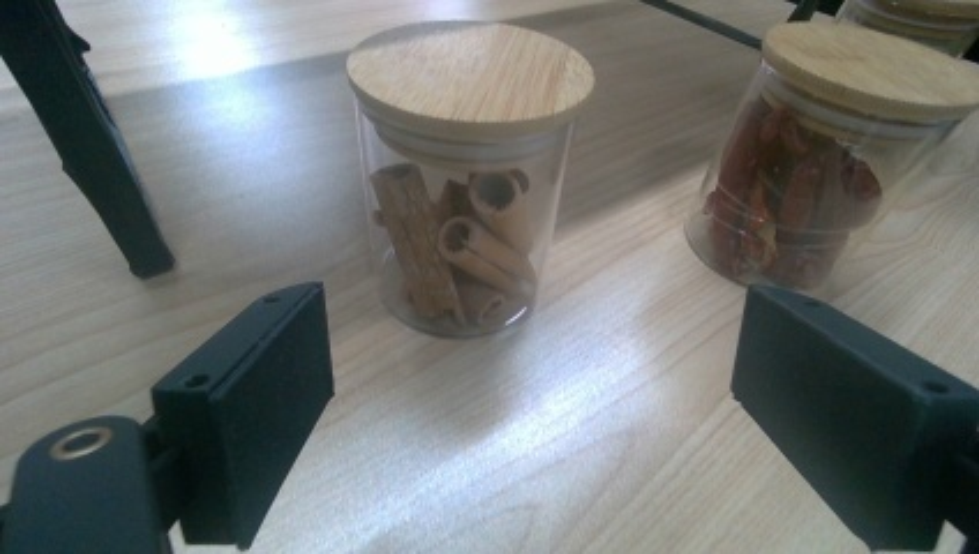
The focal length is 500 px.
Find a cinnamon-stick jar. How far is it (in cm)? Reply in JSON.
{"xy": [474, 88], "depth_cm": 12.6}
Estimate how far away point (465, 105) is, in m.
0.120
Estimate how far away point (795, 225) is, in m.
0.186
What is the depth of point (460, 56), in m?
0.140
